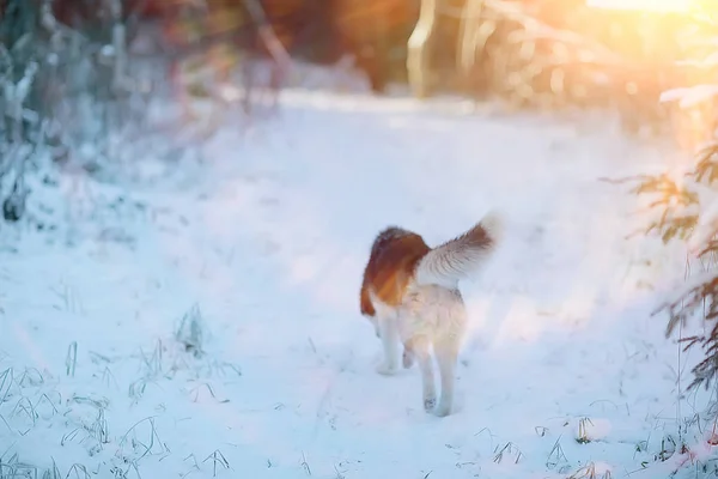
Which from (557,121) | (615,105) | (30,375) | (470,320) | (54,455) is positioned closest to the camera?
(54,455)

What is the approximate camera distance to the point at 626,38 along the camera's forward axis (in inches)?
416

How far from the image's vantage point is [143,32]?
21703 millimetres

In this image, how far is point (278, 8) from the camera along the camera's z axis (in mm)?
30344

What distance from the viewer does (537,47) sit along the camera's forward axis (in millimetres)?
15297

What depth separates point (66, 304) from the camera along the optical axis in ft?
21.1

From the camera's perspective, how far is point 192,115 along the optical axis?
49.4 ft

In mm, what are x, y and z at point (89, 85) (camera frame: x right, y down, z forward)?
(-4056, -2311, 11703)

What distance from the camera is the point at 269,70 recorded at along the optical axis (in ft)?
63.7

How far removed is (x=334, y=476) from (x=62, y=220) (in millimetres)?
5323

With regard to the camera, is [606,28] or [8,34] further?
[606,28]

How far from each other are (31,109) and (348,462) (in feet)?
21.9

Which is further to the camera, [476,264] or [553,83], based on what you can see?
[553,83]

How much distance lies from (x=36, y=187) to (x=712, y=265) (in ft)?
23.6

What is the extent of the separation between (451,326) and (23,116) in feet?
19.6

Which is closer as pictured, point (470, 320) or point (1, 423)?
point (1, 423)

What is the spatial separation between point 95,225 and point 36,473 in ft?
16.0

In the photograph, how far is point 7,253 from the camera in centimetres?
737

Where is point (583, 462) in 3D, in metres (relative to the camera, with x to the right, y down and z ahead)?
(1.27, 1.27, 4.42)

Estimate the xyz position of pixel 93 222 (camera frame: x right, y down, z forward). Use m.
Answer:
(-2.90, -0.19, 8.52)

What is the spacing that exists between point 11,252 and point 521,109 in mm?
15058

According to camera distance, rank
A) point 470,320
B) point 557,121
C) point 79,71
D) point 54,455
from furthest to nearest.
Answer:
1. point 557,121
2. point 79,71
3. point 470,320
4. point 54,455

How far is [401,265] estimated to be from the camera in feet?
19.2
